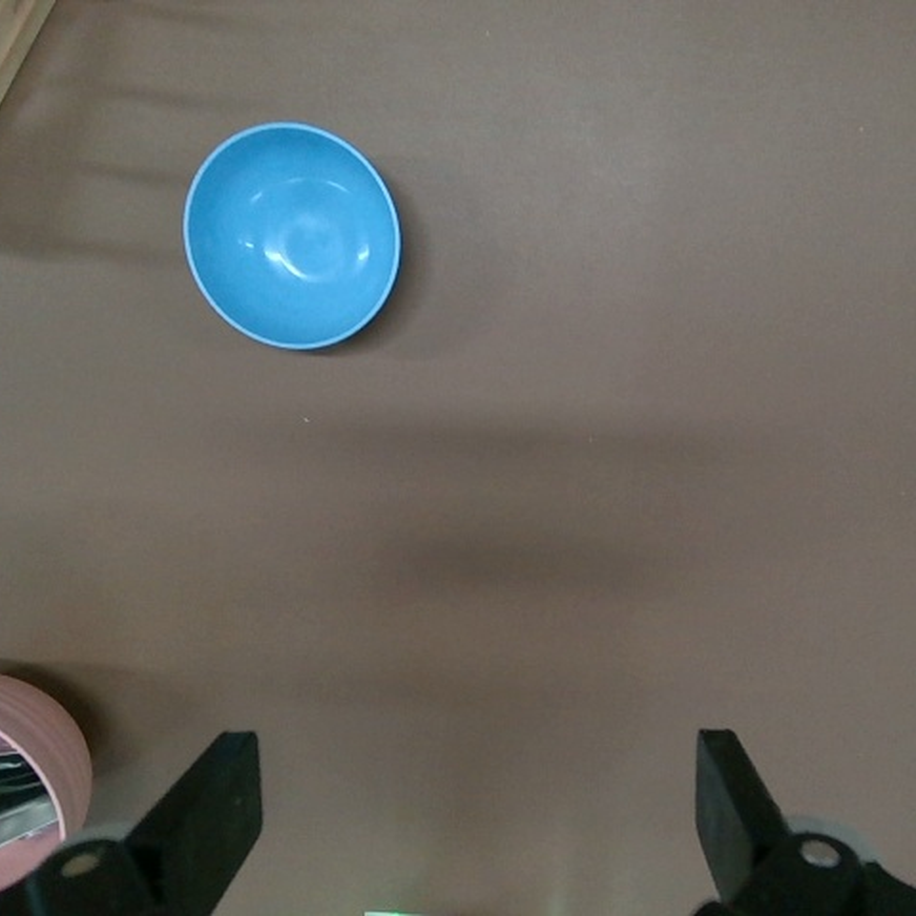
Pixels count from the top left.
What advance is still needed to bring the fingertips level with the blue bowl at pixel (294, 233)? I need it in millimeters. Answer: ~342 mm
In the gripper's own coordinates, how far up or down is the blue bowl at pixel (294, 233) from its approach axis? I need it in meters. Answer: Up: 0.187 m
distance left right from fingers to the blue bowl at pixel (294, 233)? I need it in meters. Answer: Left: 0.144 m
